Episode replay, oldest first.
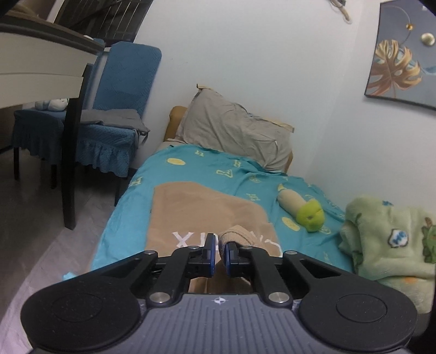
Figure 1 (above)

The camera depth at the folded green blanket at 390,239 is 0.386 metres.
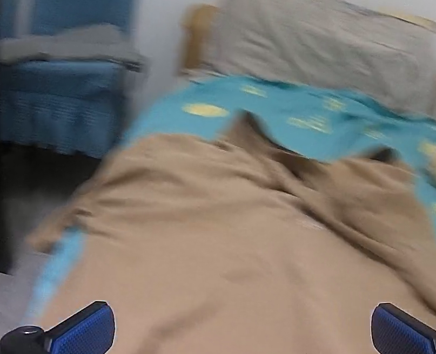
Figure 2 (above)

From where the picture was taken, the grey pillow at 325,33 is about 1.008 metres away.
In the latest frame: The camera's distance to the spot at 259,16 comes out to 1.010 metres.
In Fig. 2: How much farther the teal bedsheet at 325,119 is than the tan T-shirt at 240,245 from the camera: 0.433 metres.
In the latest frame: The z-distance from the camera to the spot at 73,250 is 0.357 metres.
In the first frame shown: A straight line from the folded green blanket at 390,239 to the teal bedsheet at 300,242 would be 0.267 metres long.
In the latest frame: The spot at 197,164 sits 0.461 metres from the camera.
